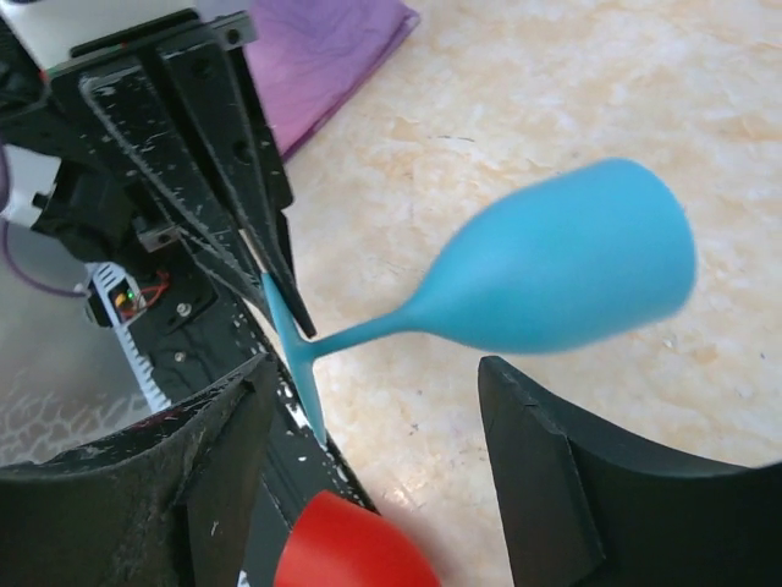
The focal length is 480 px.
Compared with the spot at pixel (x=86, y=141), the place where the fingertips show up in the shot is lower.
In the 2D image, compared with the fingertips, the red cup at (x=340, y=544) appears lower.
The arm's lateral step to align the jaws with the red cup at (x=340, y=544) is 3.0 centimetres to the left.
